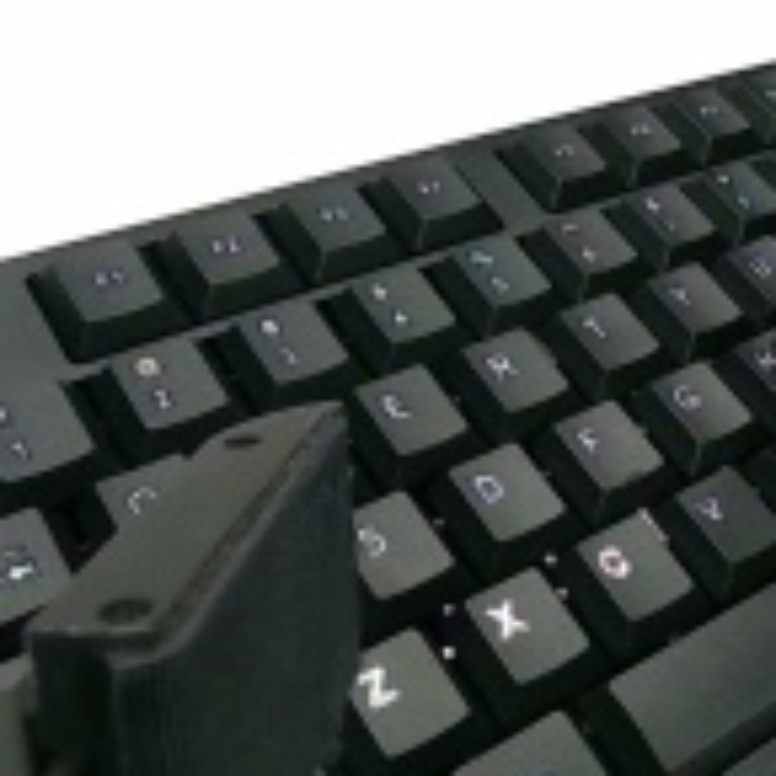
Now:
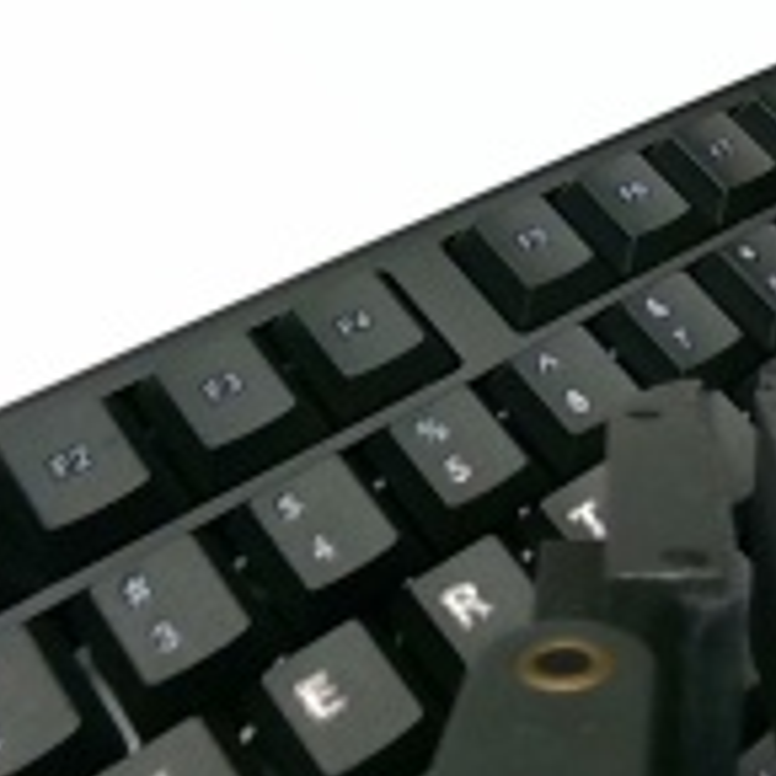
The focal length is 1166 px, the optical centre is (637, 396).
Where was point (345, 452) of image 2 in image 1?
[423, 267]
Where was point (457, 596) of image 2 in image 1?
[496, 360]
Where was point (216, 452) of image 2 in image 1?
[329, 253]
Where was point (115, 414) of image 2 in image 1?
[258, 223]
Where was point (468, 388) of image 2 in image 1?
[512, 239]
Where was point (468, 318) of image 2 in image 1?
[510, 198]
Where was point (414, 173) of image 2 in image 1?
[471, 125]
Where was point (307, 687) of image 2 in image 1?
[387, 400]
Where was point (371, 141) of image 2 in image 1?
[439, 100]
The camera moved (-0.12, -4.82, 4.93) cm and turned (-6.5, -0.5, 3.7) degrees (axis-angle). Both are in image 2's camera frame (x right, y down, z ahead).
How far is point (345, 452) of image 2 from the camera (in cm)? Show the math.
In image 1: (423, 267)
Lens distortion: small
Corrected for the turn = (423, 267) rotated by (6.5, 0.5, -3.7) degrees = (417, 145)
Shift in y = 145 - 452 = -307 px
Pixels from centre = 145 - 396 = -251 px
Depth = (focal length * move down - pixels from centre * move ahead) / shift = (1166 * (-4.82) - (-251) * 4.93) / (-307) = (-5620.12 - (-1237.43)) / (-307) = -4382.69 / (-307) = 14.3 cm
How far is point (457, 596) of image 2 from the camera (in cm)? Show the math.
In image 1: (496, 360)
Lens distortion: small
Corrected for the turn = (496, 360) rotated by (6.5, 0.5, -3.7) degrees = (499, 236)
Shift in y = 236 - 596 = -360 px
Pixels from centre = 236 - 396 = -160 px
Depth = (focal length * move down - pixels from centre * move ahead) / shift = (1166 * (-4.82) - (-160) * 4.93) / (-360) = (-5620.12 - (-788.8)) / (-360) = -4831.32 / (-360) = 13.4 cm
